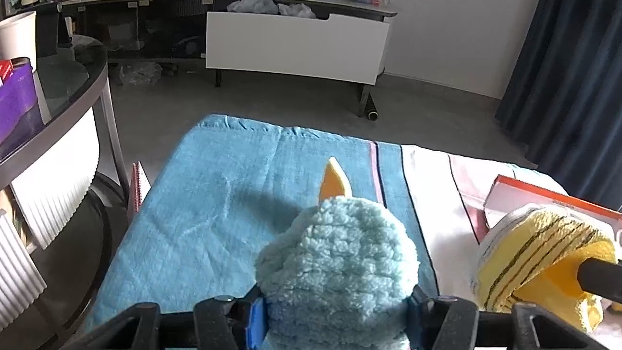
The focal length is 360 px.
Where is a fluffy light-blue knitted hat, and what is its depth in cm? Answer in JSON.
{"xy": [338, 305], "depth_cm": 10.9}
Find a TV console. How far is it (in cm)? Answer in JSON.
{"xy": [290, 42], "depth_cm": 106.9}
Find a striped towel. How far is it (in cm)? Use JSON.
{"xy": [223, 200], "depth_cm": 35.0}
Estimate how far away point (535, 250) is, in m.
0.15
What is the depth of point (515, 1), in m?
1.31
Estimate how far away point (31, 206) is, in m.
0.36
